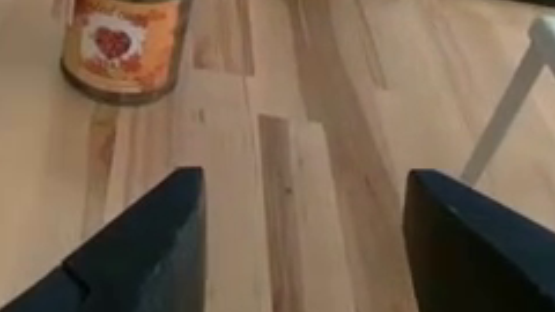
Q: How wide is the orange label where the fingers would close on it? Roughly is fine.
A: 7 cm
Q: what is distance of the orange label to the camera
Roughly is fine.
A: 44 cm
